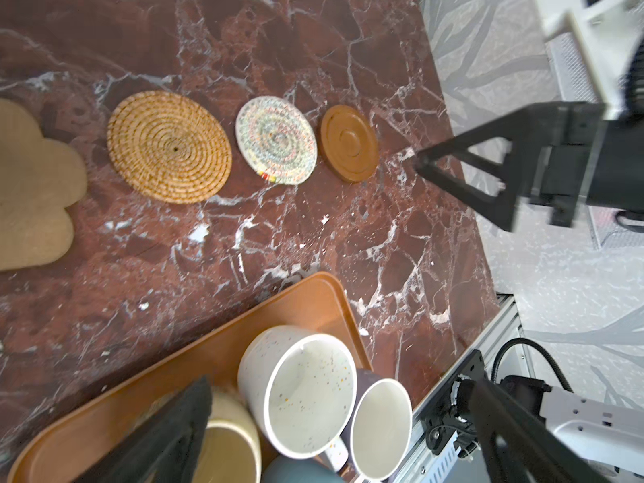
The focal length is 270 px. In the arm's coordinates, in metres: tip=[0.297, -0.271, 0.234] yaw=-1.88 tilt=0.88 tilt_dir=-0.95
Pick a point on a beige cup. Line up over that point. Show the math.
Beige cup: at (230, 455)
Going straight down, the gripper lands at: (208, 335)
Offset right in the picture ≈ 0.011 m
Offset up in the picture ≈ -0.078 m
Picture right, in the arm's axes = (cos(yaw), sin(yaw)) = (cos(-1.88), sin(-1.88)) = (-0.304, -0.953)
Picture up, in the arm's axes = (-sin(yaw), cos(yaw)) = (0.953, -0.304)
Move = offset right × picture right + offset up × picture up = 0.011 × (-0.304, -0.953) + (-0.078) × (0.953, -0.304) = (-0.078, 0.013) m
New position = tip + move = (0.297, -0.271) + (-0.078, 0.013) = (0.219, -0.258) m
Length of the move = √((-0.078)² + 0.013²) = 0.079 m
Lined up to begin with (within 0.02 m)? 0.079 ≥ 0.02, so no
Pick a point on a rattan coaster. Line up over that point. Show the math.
Rattan coaster: at (168, 143)
Going straight down, the gripper lands at: (208, 335)
Offset right in the picture ≈ -0.050 m
Offset up in the picture ≈ 0.174 m
Picture right, in the arm's axes = (cos(yaw), sin(yaw)) = (cos(-1.88), sin(-1.88)) = (-0.304, -0.953)
Picture up, in the arm's axes = (-sin(yaw), cos(yaw)) = (0.953, -0.304)
Move = offset right × picture right + offset up × picture up = -0.050 × (-0.304, -0.953) + 0.174 × (0.953, -0.304) = (0.181, -0.005) m
New position = tip + move = (0.297, -0.271) + (0.181, -0.005) = (0.478, -0.276) m
Length of the move = √(0.181² + (-0.005)²) = 0.181 m
Lined up to begin with (within 0.02 m)? 0.181 ≥ 0.02, so no
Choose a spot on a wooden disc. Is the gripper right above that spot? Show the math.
Wooden disc: at (348, 138)
Going straight down, the gripper lands at: (208, 335)
Offset right in the picture ≈ 0.172 m
Offset up in the picture ≈ 0.253 m
Picture right, in the arm's axes = (cos(yaw), sin(yaw)) = (cos(-1.88), sin(-1.88)) = (-0.304, -0.953)
Picture up, in the arm's axes = (-sin(yaw), cos(yaw)) = (0.953, -0.304)
Move = offset right × picture right + offset up × picture up = 0.172 × (-0.304, -0.953) + 0.253 × (0.953, -0.304) = (0.189, -0.241) m
New position = tip + move = (0.297, -0.271) + (0.189, -0.241) = (0.486, -0.512) m
Length of the move = √(0.189² + (-0.241)²) = 0.306 m
Lined up (within 0.02 m)? 0.306 ≥ 0.02, so no
